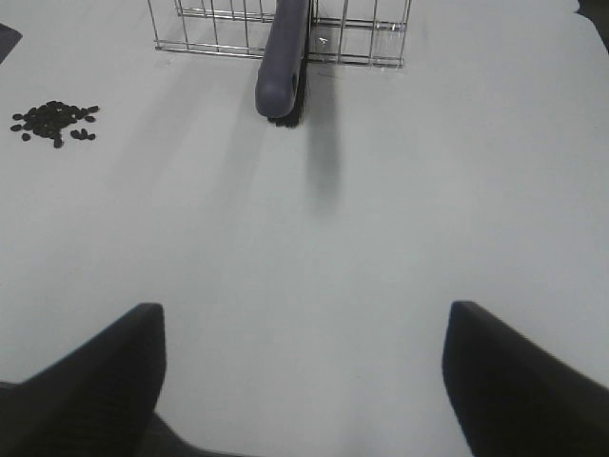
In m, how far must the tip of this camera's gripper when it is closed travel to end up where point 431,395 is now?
0.245

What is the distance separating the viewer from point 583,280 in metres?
0.388

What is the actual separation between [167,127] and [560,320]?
397 millimetres

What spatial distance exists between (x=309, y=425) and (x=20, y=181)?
0.339 metres

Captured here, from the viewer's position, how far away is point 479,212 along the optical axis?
0.430 meters

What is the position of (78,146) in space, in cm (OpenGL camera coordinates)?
(-22.2, 6.5, -47.2)

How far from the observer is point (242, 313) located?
0.365 metres

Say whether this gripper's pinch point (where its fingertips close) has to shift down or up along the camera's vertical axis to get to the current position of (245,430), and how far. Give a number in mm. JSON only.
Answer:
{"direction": "down", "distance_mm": 112}

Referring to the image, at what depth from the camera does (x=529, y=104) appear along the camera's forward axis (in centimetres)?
52.5

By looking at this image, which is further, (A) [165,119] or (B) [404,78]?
(B) [404,78]

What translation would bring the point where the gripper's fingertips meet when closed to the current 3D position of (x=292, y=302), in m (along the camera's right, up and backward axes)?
(-0.010, -0.039, -0.251)

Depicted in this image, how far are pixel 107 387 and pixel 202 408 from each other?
0.265m

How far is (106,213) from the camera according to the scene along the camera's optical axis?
16.61 inches

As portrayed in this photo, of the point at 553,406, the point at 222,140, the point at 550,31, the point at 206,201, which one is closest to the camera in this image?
the point at 553,406

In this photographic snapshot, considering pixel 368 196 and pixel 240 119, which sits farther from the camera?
pixel 240 119

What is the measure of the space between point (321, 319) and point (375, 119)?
23.9 centimetres

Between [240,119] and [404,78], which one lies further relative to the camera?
[404,78]

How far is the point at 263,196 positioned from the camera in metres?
0.437

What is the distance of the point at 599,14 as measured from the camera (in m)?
0.645

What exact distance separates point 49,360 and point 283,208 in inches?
8.42

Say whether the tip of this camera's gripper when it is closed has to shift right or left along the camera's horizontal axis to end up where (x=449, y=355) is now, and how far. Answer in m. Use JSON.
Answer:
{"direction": "right", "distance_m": 0.033}

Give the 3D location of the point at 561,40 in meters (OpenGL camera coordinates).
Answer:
(0.322, 0.215, -0.602)

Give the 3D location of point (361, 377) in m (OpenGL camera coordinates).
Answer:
(0.040, -0.116, -0.336)

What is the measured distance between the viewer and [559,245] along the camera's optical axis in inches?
16.11

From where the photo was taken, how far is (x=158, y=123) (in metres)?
0.496

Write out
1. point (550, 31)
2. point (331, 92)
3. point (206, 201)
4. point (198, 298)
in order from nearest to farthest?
point (198, 298), point (206, 201), point (331, 92), point (550, 31)

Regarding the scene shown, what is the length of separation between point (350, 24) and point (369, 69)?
0.320 feet
